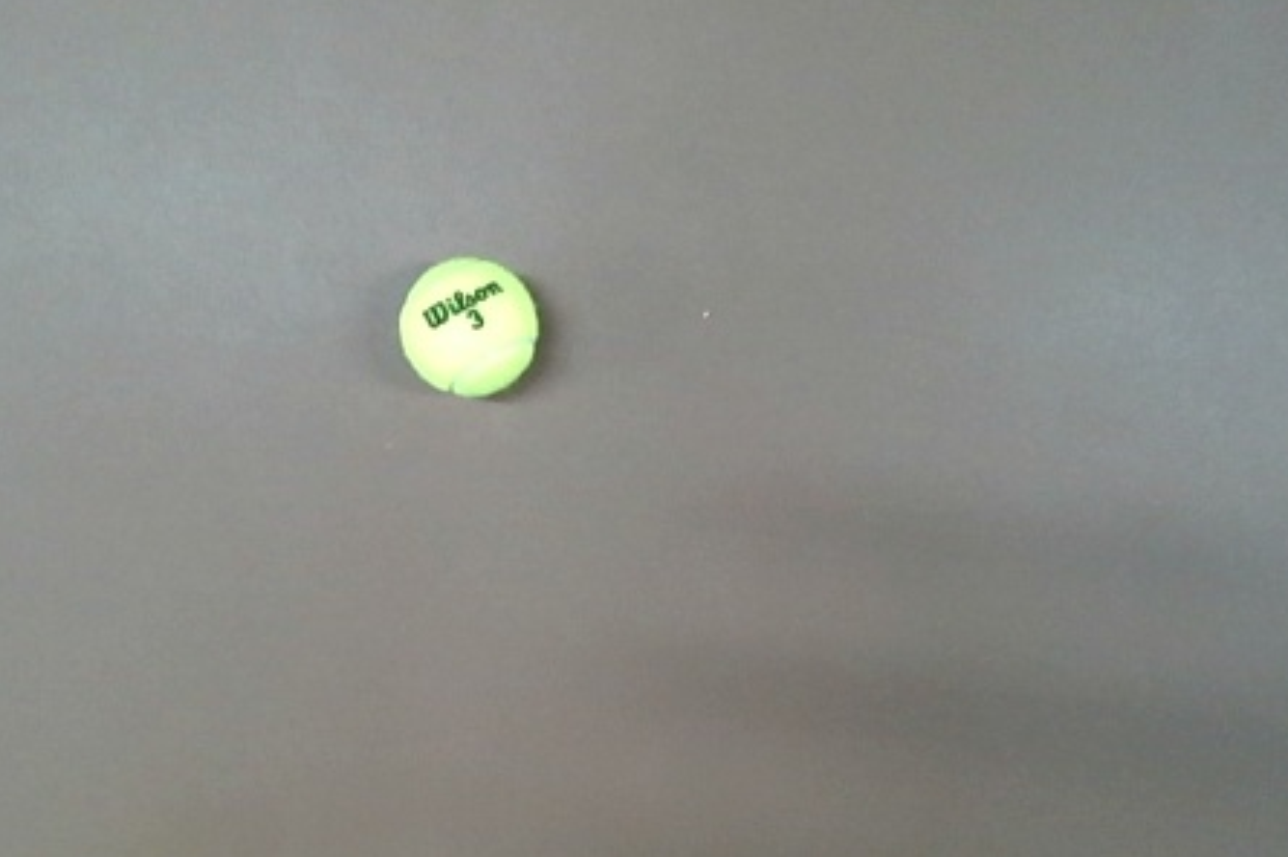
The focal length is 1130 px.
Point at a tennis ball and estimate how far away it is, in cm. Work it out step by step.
Position in the image: (470, 317)
Edge pixels: (400, 327), (536, 327)
Size in the image = 536 - 400 = 136 px
Real size: about 6.6 cm
Depth = focal length * real size / size in the image = 1130 * 6.6 / 136 = 54.8 cm
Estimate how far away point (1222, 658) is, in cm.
61.3
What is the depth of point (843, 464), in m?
0.60
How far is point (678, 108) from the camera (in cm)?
57.7
